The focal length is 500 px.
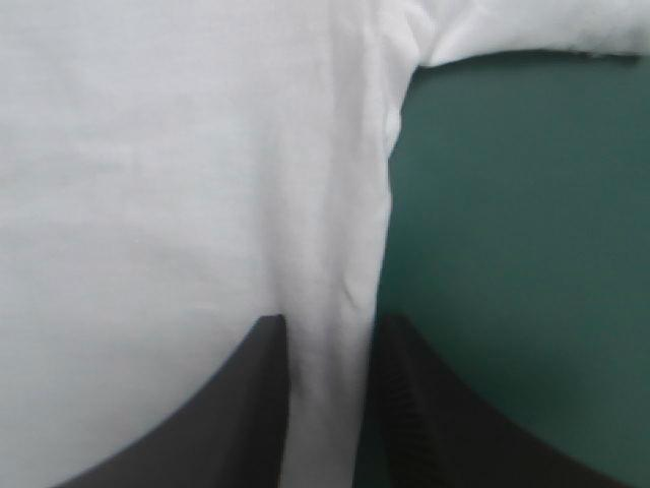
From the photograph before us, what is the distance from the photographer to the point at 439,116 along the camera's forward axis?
13.0cm

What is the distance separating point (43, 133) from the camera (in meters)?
0.136

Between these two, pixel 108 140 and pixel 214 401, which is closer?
pixel 214 401

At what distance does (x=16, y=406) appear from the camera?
0.436 ft

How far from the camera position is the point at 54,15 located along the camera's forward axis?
0.451 ft

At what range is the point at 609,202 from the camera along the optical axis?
0.414 feet

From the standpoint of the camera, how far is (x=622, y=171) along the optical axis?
0.126m

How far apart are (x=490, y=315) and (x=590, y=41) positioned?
7.3 centimetres

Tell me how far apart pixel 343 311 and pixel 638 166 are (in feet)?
0.269

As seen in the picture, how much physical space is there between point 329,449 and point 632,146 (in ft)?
0.352

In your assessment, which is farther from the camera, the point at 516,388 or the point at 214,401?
the point at 516,388

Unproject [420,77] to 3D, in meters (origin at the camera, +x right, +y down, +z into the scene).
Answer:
(0.025, -0.037, 0.131)

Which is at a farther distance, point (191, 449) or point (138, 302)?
point (138, 302)

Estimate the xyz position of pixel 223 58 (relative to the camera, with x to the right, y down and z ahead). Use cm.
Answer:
(-2.7, -4.3, 13.4)

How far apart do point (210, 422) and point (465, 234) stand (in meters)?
0.079

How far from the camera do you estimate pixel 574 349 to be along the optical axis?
0.125 m

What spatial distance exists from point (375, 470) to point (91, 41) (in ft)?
0.441

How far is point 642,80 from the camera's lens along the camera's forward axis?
12.7 centimetres

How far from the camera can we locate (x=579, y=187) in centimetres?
12.7

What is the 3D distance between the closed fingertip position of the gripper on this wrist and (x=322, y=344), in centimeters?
0.7

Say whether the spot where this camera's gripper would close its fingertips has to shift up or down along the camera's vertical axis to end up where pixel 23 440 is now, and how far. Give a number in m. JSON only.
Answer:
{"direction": "down", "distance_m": 0.026}

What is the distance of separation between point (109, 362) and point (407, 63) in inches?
4.27

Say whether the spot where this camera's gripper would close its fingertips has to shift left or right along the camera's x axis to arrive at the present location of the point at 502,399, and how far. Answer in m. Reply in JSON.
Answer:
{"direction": "right", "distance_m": 0.043}

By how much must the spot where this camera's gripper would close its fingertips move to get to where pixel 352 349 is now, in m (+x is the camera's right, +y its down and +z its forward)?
(0.006, 0.001, 0.006)

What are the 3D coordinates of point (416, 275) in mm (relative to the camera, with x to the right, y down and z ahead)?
(24, 14, 129)
